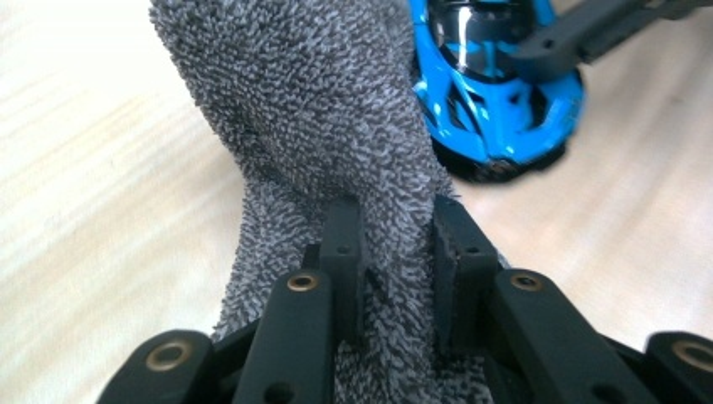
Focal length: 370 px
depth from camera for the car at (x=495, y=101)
~14.4 cm
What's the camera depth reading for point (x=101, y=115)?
~15.5 cm
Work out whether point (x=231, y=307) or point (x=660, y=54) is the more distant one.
point (x=660, y=54)
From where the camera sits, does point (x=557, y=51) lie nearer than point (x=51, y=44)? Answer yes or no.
yes
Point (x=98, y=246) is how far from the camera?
~13.2 cm
